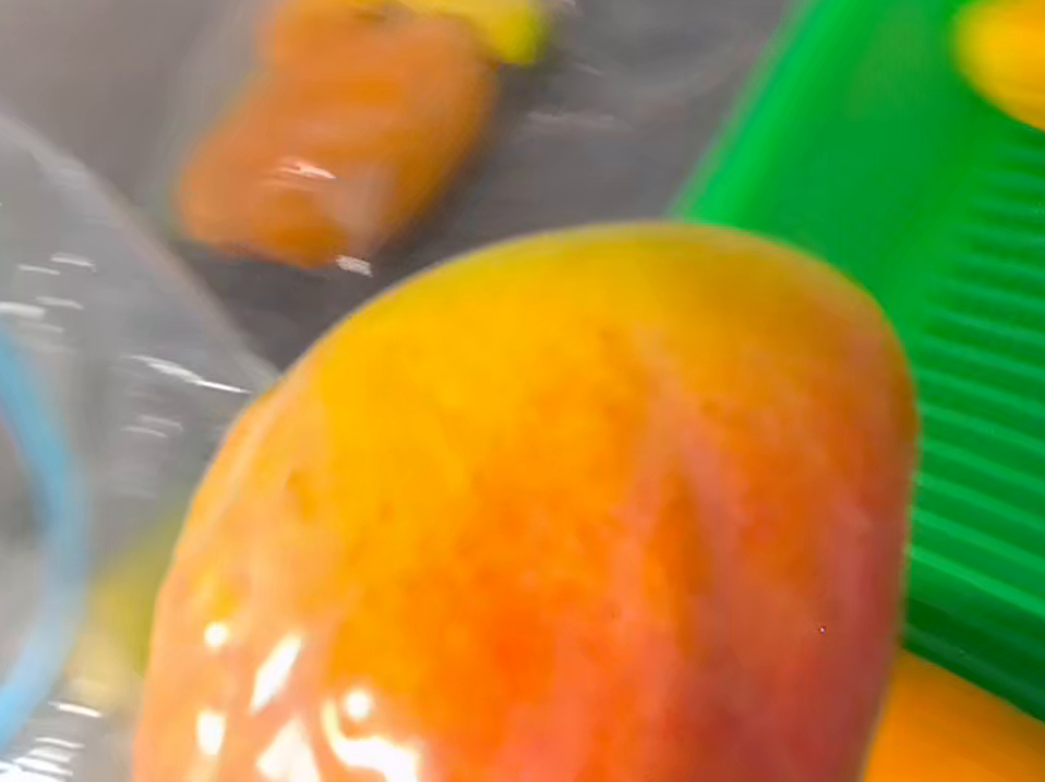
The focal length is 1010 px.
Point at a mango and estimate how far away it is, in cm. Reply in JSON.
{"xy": [504, 694], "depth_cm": 5.7}
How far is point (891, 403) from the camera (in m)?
0.075
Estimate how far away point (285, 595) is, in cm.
6.1
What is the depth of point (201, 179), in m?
0.513
